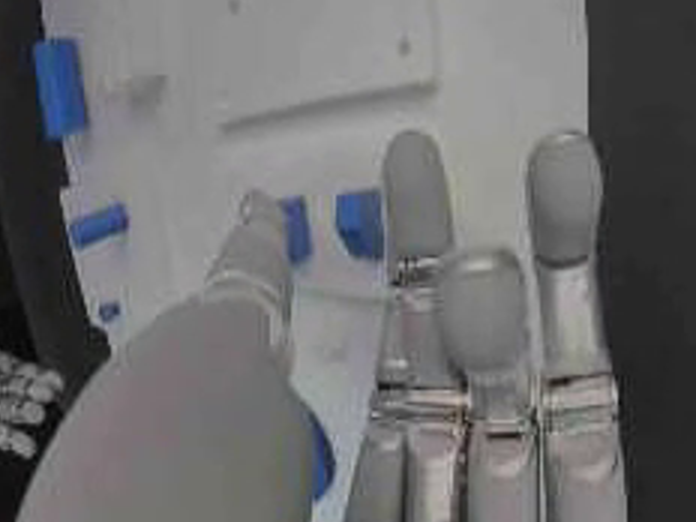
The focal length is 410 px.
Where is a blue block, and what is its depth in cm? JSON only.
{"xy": [55, 61], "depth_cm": 24.3}
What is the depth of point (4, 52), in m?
0.391
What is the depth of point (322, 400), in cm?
23.1
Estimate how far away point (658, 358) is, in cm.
12.7
